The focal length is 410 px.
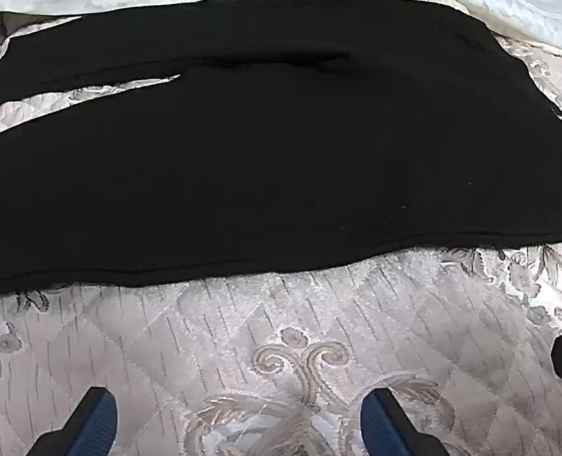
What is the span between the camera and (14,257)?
0.584 feet

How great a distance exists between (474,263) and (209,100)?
199 millimetres

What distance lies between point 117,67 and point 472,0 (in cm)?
52.5

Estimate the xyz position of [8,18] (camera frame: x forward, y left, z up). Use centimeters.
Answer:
(42.6, 36.6, 31.6)

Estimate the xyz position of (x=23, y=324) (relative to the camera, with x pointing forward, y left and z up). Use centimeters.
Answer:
(15.7, 11.8, -4.2)

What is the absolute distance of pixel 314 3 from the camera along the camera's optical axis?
43.3 centimetres

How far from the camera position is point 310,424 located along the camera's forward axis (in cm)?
14.7

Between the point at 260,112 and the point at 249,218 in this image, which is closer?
the point at 249,218

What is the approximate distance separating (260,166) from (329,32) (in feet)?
0.696

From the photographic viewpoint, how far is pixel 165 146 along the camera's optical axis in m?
0.238

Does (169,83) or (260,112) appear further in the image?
(169,83)

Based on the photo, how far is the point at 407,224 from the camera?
21.4cm

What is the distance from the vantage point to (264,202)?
8.41 inches

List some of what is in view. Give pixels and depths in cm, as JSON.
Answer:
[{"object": "quilted pink sofa seat", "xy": [177, 359], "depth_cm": 15.8}]

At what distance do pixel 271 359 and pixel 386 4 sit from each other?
458 millimetres

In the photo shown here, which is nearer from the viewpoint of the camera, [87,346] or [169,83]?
[87,346]

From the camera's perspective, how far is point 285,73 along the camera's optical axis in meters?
0.302

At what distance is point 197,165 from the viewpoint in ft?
0.748
